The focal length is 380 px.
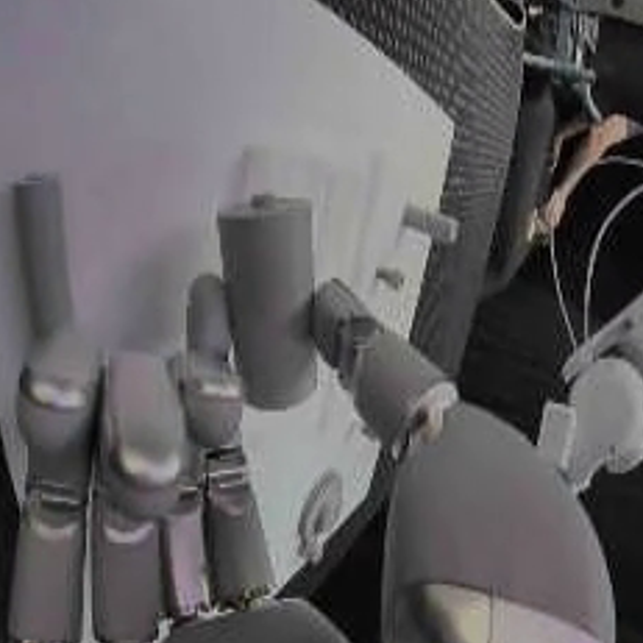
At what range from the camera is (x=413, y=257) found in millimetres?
371

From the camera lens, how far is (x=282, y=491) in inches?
11.21

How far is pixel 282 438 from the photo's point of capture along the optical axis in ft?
0.855

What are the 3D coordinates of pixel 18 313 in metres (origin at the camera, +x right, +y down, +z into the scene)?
(-0.102, -0.006, 0.101)

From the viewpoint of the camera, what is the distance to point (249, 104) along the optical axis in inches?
6.43

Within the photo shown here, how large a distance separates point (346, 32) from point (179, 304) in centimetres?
16.2

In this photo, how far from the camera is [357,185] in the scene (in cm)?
25.1

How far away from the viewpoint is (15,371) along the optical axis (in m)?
0.105

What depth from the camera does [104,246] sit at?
12.5 centimetres

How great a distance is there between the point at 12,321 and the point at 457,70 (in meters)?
0.416

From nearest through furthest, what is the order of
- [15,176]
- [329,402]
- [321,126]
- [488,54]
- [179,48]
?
[15,176]
[179,48]
[321,126]
[329,402]
[488,54]

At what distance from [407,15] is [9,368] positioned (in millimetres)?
306

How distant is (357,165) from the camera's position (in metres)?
0.246

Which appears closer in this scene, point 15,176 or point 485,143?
point 15,176

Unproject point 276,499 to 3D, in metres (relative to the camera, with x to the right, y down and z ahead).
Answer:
(-0.034, 0.112, 0.280)

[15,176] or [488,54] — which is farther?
[488,54]

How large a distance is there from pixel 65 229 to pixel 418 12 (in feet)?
0.935

